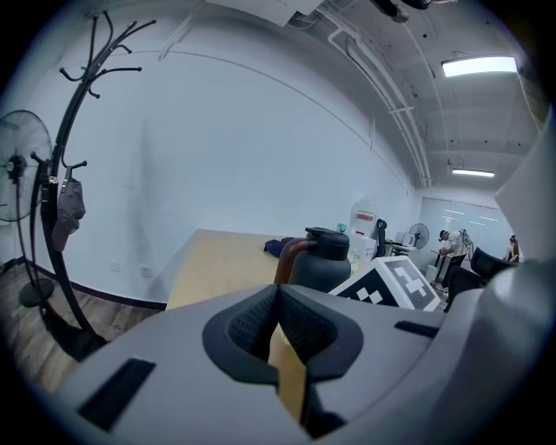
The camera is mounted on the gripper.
What's the range from the camera to the surface at (288, 135)? Reply in plain English. -> It's roughly 106.7 centimeters from the lens.
quick q: the surface at (206, 162) under 160 centimeters from the cam? True or false? -> true
I want the one farther from the camera, the surface at (388, 293) or the surface at (235, 198). Reply in plain English. -> The surface at (235, 198) is further.
Please tell me the depth of the surface at (299, 98) as seen from the camera. Reply in plain English. -> Roughly 104.6 centimeters.
How far away from the viewer does the surface at (234, 210) sit? Reply in plain English. -> I'd estimate 97.0 centimeters.
What's the depth to the surface at (268, 116)? Reply in plain English. -> The depth is 95.4 centimeters.
Q: distance between the surface at (299, 98) and the surface at (234, 210)? Reply in plain English. -> Estimated: 128.9 centimeters.
